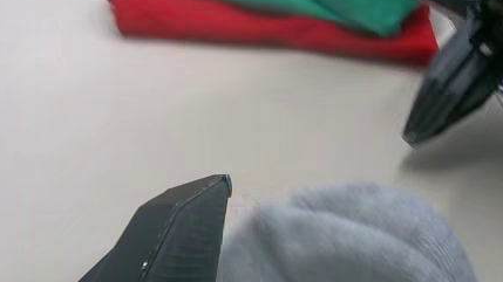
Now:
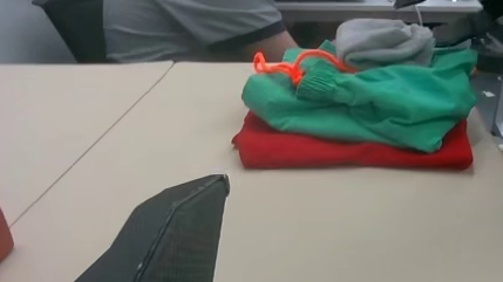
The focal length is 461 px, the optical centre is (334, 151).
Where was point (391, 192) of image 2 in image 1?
[330, 85]
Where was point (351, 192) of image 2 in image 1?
[276, 81]
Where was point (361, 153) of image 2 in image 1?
[293, 31]
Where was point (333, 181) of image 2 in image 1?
[252, 65]
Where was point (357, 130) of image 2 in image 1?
out of view
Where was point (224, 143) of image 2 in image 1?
[99, 1]
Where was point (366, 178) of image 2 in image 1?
[297, 65]
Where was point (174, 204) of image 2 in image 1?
on the gripper
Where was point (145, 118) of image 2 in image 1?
out of view
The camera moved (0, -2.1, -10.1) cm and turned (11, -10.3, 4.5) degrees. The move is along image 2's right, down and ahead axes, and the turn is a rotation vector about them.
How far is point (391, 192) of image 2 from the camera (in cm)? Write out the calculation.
Same point in image 1: (330, 85)
Lens distortion: small
Corrected for the turn = (330, 85) rotated by (-11, 10.3, -4.5) degrees = (412, 171)
Disparity in x = 412 - 391 = 21 px
Pixels from centre = 412 - 334 = 78 px
Depth = (focal length · move right - pixels from centre · move ahead) / disparity = (461 · 0 - 78 · (-10.1)) / 21 = (0 - (-787.8)) / 21 = 787.8 / 21 = 37.5 cm
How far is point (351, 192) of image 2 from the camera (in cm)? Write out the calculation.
Same point in image 1: (276, 81)
Lens distortion: small
Corrected for the turn = (276, 81) rotated by (-11, 10.3, -4.5) degrees = (358, 172)
Disparity in y = 172 - 192 = -20 px
Pixels from centre = 172 - 151 = 21 px
Depth = (focal length · move down - pixels from centre · move ahead) / disparity = (461 · (-2.1) - 21 · (-10.1)) / (-20) = (-968.1 - (-212.1)) / (-20) = -756 / (-20) = 37.8 cm
